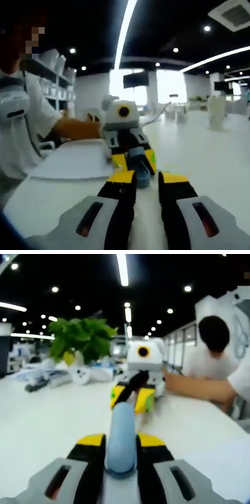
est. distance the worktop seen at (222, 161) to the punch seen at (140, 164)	0.16 metres
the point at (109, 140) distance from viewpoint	0.22 metres
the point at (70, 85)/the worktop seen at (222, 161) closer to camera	the worktop seen at (222, 161)
